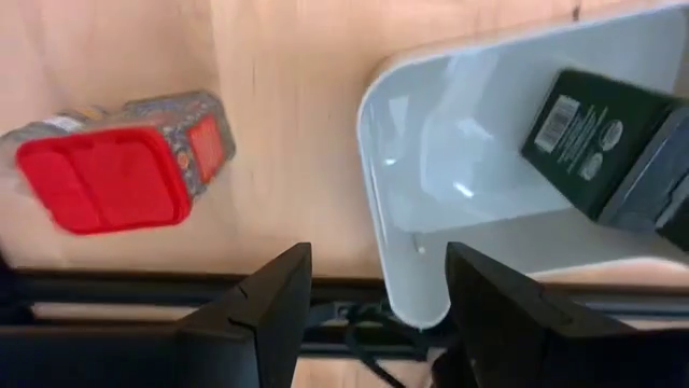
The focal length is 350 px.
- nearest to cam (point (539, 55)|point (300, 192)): point (539, 55)
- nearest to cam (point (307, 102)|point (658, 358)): point (658, 358)
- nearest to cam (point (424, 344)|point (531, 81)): point (531, 81)
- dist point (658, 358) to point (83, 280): 13.2 inches
